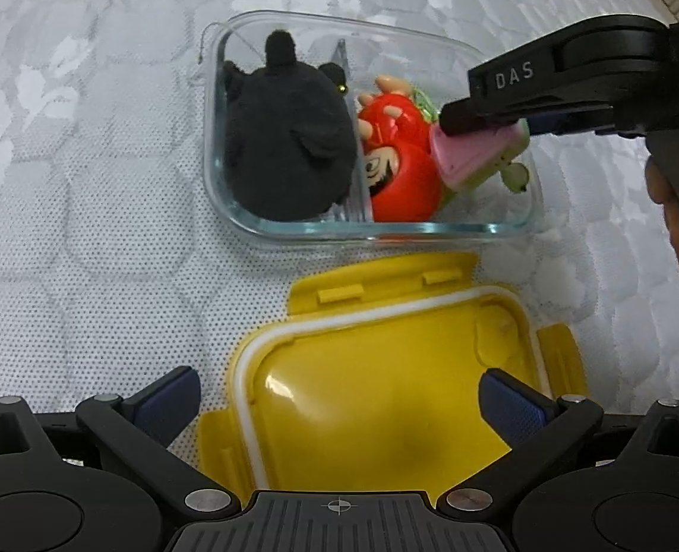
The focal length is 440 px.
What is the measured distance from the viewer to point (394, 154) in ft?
0.77

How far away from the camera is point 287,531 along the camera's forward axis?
5.5cm

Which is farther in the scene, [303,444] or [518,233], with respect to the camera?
[518,233]

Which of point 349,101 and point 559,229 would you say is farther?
point 559,229

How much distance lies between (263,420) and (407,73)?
0.866ft

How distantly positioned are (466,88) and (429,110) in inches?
4.14

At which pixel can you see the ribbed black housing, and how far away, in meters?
(337,506), 0.062 meters

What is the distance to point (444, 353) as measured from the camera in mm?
246

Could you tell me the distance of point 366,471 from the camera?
0.701 feet

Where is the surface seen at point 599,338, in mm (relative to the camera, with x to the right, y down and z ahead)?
(198, 49, 295)

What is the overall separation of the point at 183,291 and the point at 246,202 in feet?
0.19

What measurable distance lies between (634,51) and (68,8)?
1.147 feet

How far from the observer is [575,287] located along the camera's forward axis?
0.987 feet

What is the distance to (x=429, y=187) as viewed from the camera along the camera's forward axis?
0.771ft

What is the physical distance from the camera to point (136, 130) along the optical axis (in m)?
0.23

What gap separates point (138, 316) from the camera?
206mm

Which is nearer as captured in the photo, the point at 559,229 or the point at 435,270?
the point at 435,270

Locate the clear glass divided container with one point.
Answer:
[509,226]

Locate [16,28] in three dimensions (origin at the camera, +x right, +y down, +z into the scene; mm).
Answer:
(-238, -180, 223)
